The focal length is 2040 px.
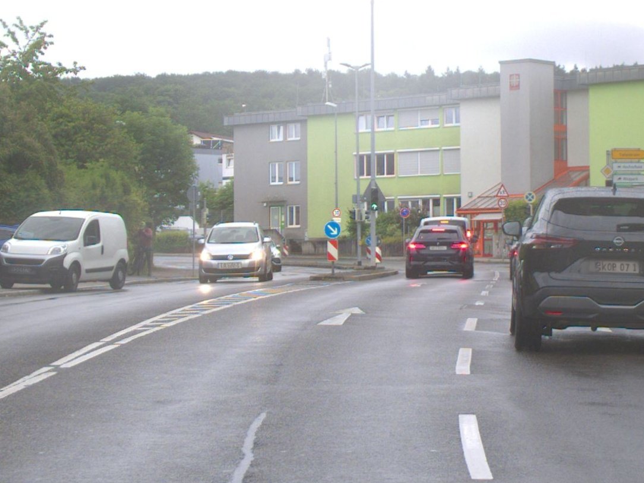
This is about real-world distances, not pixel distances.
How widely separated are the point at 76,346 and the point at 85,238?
23.7 meters

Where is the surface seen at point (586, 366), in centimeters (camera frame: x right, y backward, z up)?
(239, -1847, -112)

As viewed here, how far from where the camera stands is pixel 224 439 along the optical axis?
1201 cm

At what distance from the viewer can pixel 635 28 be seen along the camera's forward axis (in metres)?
74.2

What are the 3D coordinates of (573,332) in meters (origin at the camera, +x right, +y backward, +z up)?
(2.31, -18.83, -0.83)

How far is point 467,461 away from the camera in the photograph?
36.7 feet

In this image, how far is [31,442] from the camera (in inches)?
474

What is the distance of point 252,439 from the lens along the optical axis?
12183mm

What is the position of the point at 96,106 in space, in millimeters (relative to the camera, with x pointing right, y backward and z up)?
(-8330, -74940, 4965)

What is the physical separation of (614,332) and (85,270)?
82.3 feet

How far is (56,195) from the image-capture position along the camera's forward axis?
52995 millimetres

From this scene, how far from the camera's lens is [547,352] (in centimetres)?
1855

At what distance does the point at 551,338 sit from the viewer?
18828mm

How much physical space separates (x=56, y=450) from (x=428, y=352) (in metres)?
7.90

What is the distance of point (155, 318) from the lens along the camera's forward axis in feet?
78.5
